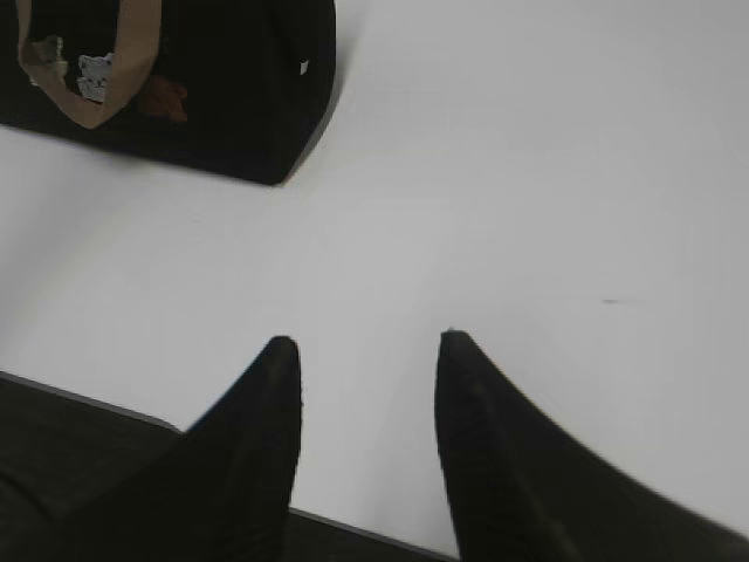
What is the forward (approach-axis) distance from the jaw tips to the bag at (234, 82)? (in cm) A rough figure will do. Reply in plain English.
The gripper's remaining advance to be level with the bag at (234, 82) is 30 cm.
